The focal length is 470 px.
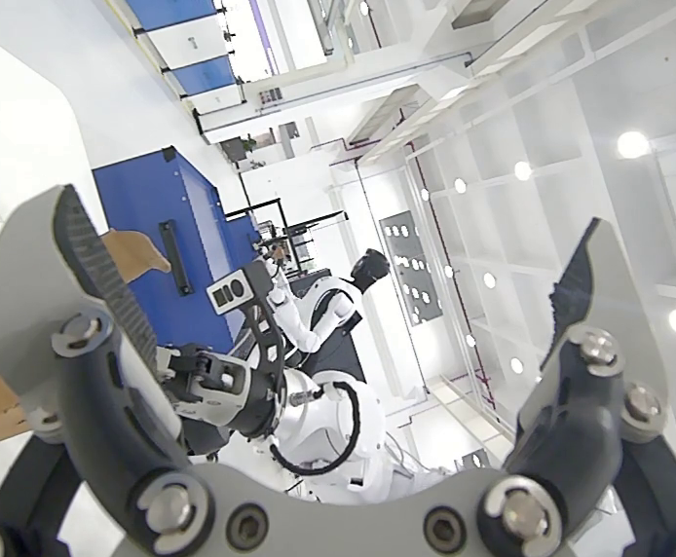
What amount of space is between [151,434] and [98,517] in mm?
535

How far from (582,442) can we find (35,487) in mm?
89

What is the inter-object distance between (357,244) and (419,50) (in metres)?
2.824

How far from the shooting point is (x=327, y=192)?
6640 millimetres

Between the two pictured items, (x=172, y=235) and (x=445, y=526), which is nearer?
(x=445, y=526)

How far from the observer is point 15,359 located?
0.081m

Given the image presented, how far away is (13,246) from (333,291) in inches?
99.23

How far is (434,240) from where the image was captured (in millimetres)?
7218

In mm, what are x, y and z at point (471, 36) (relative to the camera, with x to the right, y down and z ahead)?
(1589, -2835, 5104)

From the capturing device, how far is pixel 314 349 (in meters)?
2.549

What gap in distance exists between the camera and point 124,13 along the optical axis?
166.46 inches

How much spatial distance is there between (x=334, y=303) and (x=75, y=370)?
8.130 feet

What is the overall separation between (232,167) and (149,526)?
22.347 feet

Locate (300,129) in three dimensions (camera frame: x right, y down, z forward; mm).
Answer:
(-538, -2114, 6472)

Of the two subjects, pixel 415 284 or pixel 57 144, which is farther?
pixel 415 284

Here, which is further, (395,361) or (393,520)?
(395,361)

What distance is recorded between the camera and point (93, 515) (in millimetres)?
503

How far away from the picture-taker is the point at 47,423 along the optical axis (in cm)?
8.4

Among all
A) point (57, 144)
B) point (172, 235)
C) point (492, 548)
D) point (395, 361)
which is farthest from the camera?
point (395, 361)

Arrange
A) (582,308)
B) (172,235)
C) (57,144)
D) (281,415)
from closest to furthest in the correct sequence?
(582,308)
(281,415)
(57,144)
(172,235)

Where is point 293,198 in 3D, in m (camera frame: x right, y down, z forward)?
(-0.623, -1.127, 6.517)

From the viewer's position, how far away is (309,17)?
580.3 cm

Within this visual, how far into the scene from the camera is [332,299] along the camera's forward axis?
8.438 feet
